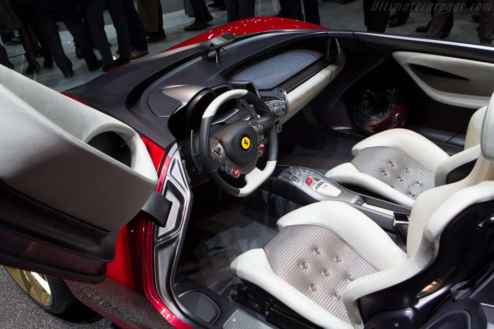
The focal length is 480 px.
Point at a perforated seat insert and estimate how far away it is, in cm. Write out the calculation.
Location: (316, 264)
Edge pixels: (274, 238), (347, 284)
Span in pixels = sqrt((347 - 274)^2 + (284 - 238)^2) = 86 px
Real span ≈ 34.9 cm
Distance from the camera = focal length * real span / span in pixels = 480 * 34.9 / 86 = 194.8 cm
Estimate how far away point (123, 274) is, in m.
1.81
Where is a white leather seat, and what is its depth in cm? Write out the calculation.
Location: (404, 163)
Edge pixels: (329, 177), (477, 145)
Span in pixels = sqrt((477 - 329)^2 + (177 - 145)^2) = 151 px
Real span ≈ 75.0 cm
Distance from the camera = focal length * real span / span in pixels = 480 * 75.0 / 151 = 238.4 cm
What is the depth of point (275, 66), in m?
2.50
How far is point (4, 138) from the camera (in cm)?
123.4
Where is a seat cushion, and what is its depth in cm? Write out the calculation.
Location: (394, 170)
Edge pixels: (357, 154), (432, 187)
Span in pixels = sqrt((432 - 357)^2 + (187 - 154)^2) = 82 px
Real span ≈ 40.7 cm
Distance from the camera = focal length * real span / span in pixels = 480 * 40.7 / 82 = 238.2 cm
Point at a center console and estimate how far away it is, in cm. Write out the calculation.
Location: (331, 190)
Edge pixels: (271, 175), (409, 214)
Span in pixels = sqrt((409 - 271)^2 + (214 - 175)^2) = 143 px
Real span ≈ 69.7 cm
Distance from the camera = focal length * real span / span in pixels = 480 * 69.7 / 143 = 234.0 cm
